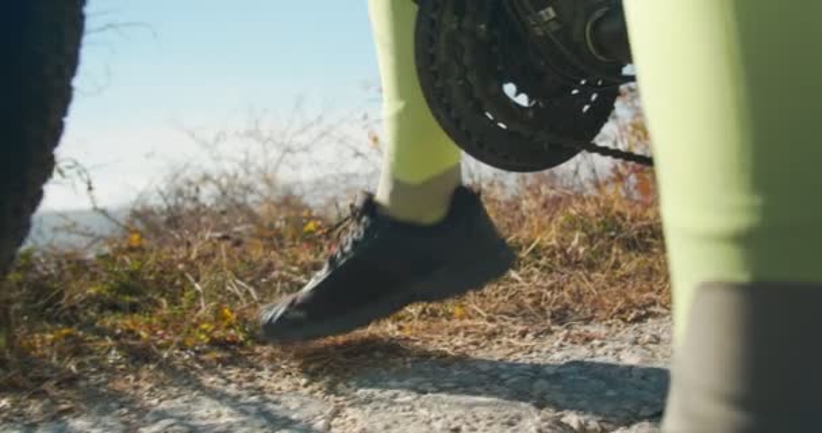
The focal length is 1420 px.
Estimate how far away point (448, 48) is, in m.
1.27
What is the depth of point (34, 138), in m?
1.05
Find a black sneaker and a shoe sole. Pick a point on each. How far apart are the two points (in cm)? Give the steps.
Black sneaker: at (391, 271), depth ≈ 151.1 cm
Shoe sole: at (413, 294), depth ≈ 151.8 cm
Difference in the image plane ≈ 3.4 cm
Depth difference = 151.8 − 151.1 = 0.7 cm
Straight-line distance = √(difference in the image plane² + depth difference²) = √(3.4² + 0.7²) = 3.5 cm
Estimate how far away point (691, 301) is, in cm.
90.5
